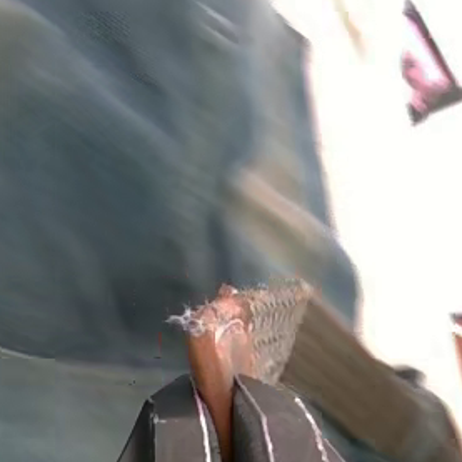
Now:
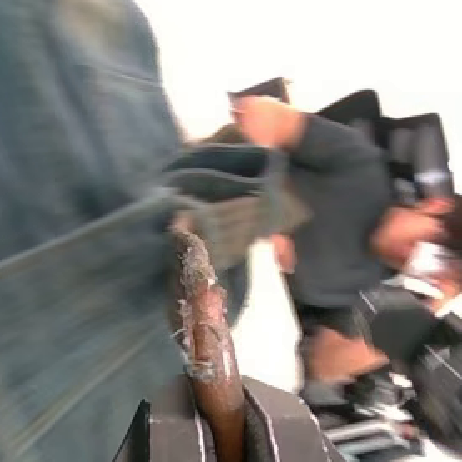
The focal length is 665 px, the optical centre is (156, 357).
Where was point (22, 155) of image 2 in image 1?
hidden
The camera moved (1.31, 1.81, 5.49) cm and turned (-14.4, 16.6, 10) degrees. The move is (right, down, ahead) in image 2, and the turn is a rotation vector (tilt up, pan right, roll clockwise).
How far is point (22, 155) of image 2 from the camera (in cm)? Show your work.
Match in image 1: hidden, so can't triangulate
Depth by eye ≈ 22.3 cm
